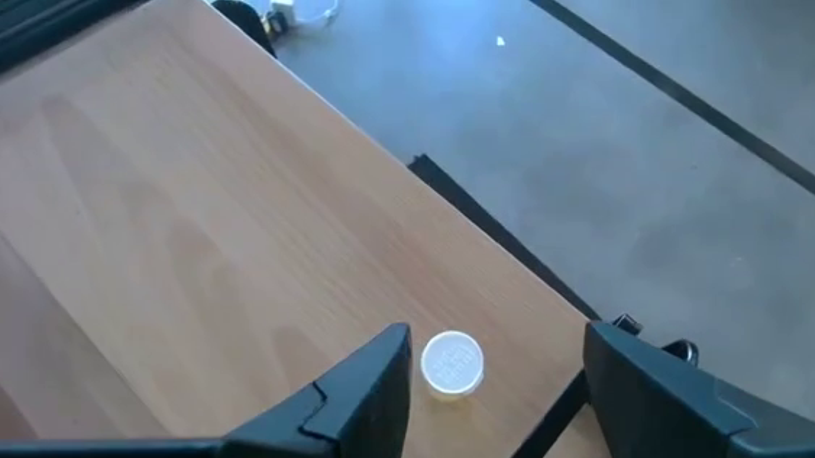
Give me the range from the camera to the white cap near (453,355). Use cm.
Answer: Somewhere near 19.6 cm.
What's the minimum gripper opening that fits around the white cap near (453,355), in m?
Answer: Maybe 0.026 m.
